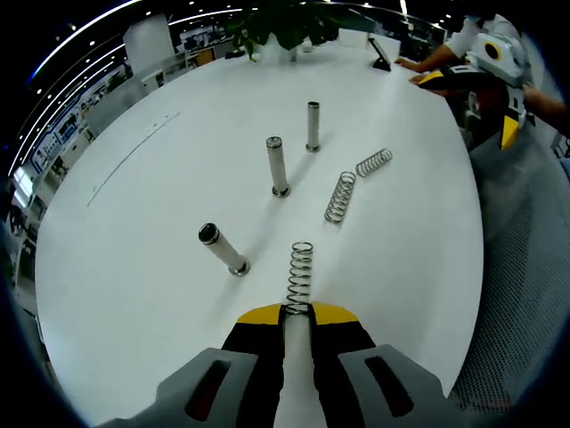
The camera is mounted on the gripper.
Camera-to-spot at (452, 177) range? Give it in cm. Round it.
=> 19 cm
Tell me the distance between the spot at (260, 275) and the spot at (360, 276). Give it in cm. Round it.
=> 8 cm
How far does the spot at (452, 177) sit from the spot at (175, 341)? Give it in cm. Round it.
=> 36 cm
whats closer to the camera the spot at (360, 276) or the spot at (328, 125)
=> The spot at (360, 276)
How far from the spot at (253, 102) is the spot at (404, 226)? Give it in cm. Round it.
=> 32 cm
